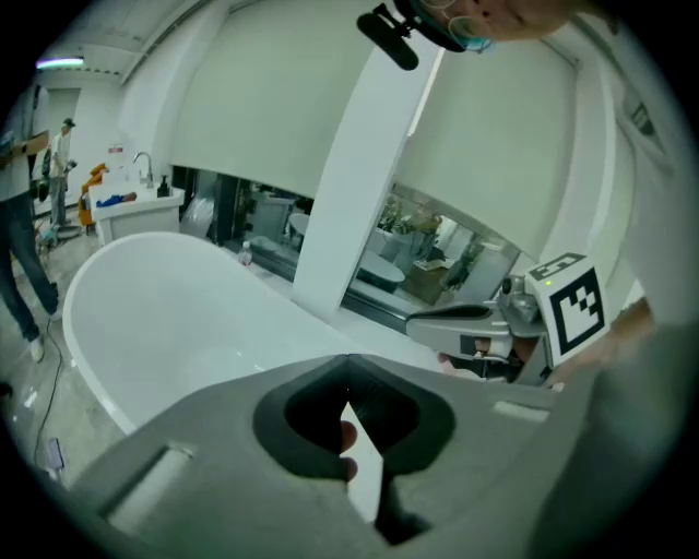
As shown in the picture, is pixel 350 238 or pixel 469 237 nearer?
pixel 350 238

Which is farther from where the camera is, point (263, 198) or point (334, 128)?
point (263, 198)

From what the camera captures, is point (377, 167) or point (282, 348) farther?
point (282, 348)

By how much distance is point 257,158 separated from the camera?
0.612 meters

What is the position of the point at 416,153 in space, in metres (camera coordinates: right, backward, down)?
(0.248, -0.511, -0.474)

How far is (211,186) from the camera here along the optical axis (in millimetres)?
923

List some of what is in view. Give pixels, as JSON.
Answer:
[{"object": "tub", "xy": [164, 318]}]

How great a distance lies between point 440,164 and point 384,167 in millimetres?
253

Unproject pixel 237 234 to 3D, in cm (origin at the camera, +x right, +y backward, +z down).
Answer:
(-83.9, -106.6, -33.2)

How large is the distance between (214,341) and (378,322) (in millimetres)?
886

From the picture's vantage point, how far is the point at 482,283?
0.865m

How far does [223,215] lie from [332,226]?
2.878 ft

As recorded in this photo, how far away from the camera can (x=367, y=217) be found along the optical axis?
52.0 centimetres

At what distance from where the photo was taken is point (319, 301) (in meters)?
0.678

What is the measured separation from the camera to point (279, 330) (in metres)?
0.645

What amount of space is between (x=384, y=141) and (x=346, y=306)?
0.813m

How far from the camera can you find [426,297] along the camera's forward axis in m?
1.170

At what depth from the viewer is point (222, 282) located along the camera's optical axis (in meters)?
0.626
